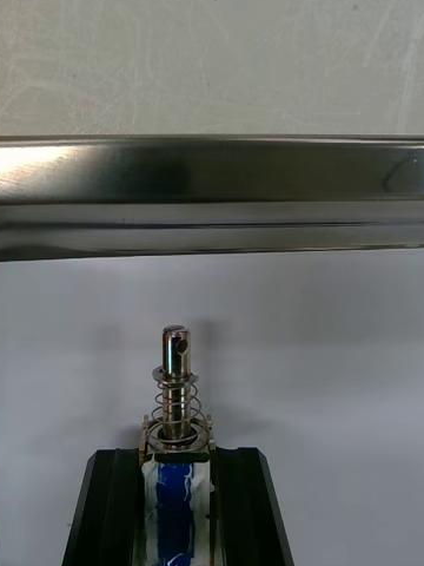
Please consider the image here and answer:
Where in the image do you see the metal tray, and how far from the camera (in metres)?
[201, 172], 0.080 metres

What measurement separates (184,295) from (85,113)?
0.049 meters

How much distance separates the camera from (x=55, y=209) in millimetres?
79

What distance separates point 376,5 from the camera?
0.110 m

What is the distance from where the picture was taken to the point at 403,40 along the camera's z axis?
0.113 m

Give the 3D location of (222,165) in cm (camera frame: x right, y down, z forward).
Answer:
(0.2, -2.1, 8.0)

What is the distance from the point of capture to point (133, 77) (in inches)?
4.05

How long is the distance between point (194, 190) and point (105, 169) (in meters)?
0.016

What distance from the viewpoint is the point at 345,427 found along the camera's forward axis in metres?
0.127

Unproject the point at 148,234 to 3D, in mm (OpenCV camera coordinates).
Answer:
(-14, -11, 99)

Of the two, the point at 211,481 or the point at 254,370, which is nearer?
the point at 211,481

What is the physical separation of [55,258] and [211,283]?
0.122 ft

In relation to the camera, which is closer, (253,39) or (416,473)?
(253,39)

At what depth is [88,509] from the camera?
85 millimetres

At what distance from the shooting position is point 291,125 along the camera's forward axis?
0.112 m

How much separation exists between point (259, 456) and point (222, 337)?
0.094 feet

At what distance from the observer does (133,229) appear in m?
0.095
